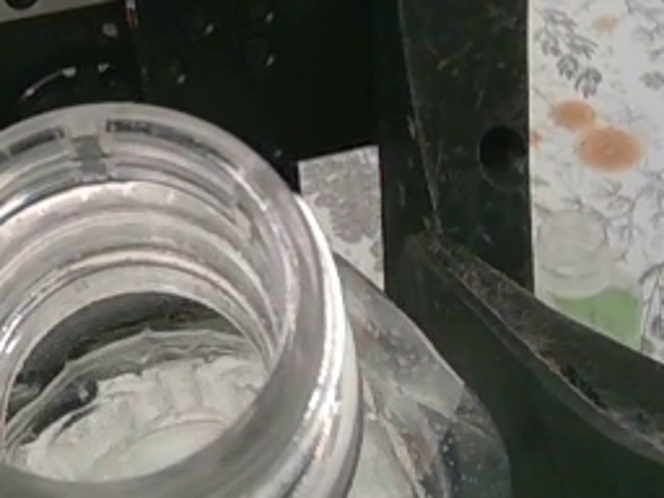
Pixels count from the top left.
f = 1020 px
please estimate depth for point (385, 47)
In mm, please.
158 mm
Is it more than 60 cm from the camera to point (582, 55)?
Yes
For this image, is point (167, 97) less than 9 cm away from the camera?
No
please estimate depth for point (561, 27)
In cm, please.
79.3 cm
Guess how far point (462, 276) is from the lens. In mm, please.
125 mm
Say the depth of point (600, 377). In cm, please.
9.5 cm
